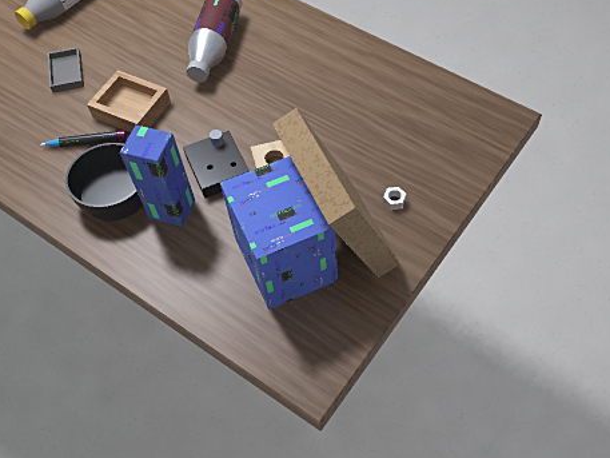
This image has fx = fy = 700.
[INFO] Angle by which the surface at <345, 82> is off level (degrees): 0
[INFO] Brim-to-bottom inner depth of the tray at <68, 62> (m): 0.011
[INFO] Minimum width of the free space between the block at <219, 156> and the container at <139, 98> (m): 0.073
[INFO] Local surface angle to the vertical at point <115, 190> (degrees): 90
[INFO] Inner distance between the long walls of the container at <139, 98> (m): 0.054
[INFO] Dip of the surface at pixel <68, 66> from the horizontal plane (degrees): 0
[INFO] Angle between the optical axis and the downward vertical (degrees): 33
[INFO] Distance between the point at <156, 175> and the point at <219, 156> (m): 0.134
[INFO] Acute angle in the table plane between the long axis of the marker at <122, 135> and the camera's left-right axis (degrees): 6
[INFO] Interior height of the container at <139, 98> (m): 0.018
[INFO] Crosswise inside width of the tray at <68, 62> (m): 0.039
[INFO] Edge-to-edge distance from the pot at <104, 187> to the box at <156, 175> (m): 0.008
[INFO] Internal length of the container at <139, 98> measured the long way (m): 0.065
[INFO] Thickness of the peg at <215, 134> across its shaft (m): 0.016
